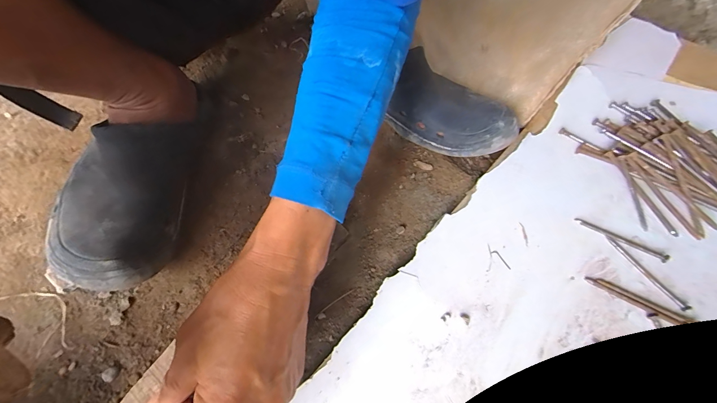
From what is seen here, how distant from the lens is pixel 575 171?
33.0 centimetres

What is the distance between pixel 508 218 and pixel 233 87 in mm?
398

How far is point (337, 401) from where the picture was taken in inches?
9.36

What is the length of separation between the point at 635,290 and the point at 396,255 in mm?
206

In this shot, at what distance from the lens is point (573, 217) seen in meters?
0.31

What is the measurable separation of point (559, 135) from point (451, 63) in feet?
0.57

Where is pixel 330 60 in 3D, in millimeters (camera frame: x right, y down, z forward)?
(-19, -95, 214)

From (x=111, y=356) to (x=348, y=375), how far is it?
20.3 cm

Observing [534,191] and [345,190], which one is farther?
[534,191]

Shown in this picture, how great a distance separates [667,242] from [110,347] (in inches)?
19.85

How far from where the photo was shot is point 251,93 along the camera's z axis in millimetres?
453

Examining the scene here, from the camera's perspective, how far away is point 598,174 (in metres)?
0.33

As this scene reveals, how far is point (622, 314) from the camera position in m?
0.26

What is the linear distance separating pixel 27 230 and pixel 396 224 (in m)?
0.38

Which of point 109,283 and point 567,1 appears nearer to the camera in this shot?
point 109,283

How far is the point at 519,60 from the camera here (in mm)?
384

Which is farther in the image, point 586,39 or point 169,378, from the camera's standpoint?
point 586,39

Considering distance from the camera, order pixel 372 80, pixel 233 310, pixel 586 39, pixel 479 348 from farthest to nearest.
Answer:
pixel 586 39
pixel 479 348
pixel 372 80
pixel 233 310

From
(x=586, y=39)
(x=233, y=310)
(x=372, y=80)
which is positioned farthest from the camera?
(x=586, y=39)

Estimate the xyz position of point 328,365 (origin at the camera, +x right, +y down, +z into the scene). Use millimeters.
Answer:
(-23, 129, 250)

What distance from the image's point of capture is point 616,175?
324 mm

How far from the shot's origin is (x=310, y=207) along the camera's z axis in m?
0.20

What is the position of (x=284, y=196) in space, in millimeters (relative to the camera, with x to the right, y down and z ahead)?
(-48, -3, 205)
